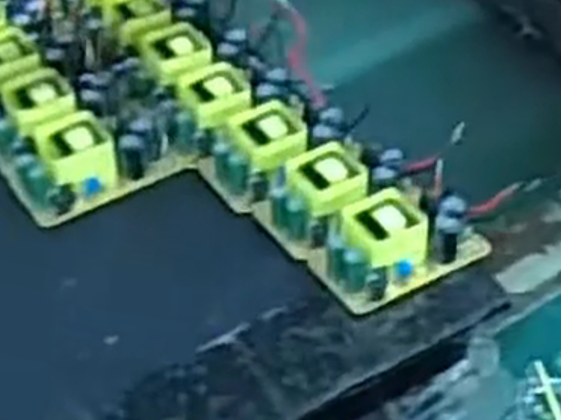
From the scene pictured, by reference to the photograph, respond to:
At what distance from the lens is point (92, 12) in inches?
22.17

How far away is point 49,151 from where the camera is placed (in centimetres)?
48.4

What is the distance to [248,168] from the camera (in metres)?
0.474

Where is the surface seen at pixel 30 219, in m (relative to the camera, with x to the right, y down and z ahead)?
(-0.100, 0.004, 0.482)

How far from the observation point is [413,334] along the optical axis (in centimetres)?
41.9

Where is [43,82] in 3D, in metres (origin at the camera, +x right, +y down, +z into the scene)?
(-0.101, -0.055, 0.514)

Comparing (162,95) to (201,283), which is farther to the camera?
(162,95)

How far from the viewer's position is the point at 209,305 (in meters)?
0.439

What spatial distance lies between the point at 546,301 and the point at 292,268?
11.0cm

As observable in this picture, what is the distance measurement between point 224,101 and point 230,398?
143 millimetres

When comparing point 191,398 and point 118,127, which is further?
point 118,127

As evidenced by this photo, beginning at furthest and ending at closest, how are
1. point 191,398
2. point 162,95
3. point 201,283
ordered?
point 162,95 > point 201,283 > point 191,398

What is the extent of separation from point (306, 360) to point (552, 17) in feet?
0.874

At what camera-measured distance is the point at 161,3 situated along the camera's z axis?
555mm

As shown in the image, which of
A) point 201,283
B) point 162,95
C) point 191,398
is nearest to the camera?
point 191,398

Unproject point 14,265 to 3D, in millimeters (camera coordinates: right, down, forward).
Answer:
(-104, 22, 467)

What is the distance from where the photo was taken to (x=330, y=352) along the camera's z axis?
16.41 inches

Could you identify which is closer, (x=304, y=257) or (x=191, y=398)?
(x=191, y=398)

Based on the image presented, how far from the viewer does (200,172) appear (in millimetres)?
495

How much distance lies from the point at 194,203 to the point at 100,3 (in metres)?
0.135

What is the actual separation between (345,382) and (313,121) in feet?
0.420

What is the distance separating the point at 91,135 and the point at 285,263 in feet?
0.324

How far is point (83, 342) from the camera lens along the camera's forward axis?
434mm
